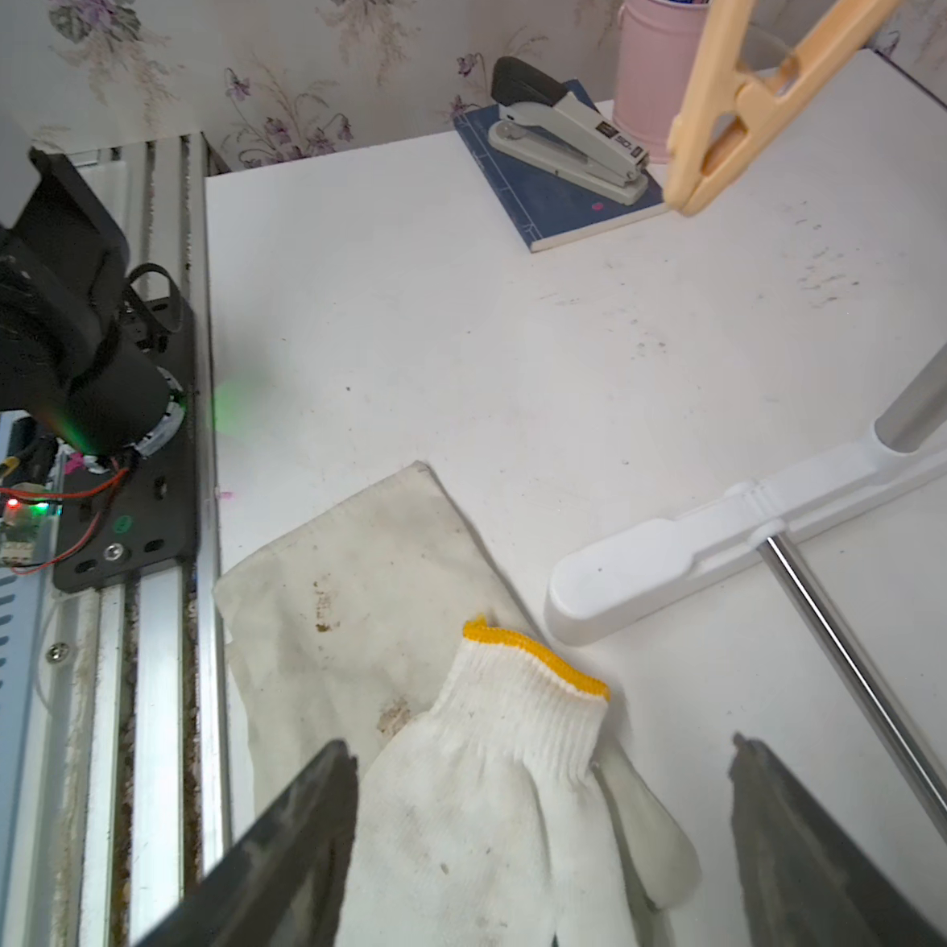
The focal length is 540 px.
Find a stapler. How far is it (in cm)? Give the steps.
Location: (600, 159)
Endpoints: (491, 96), (644, 172)
Size in pixels = √((644 - 491)² + (172 - 96)²) = 171 px
True size ≈ 14.6 cm
Depth = focal length × true size / size in pixels = 540 × 14.6 / 171 = 46.1 cm
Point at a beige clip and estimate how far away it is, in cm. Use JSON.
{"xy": [729, 89], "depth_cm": 13.7}
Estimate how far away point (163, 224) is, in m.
0.448
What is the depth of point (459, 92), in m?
0.565
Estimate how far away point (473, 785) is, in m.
0.240
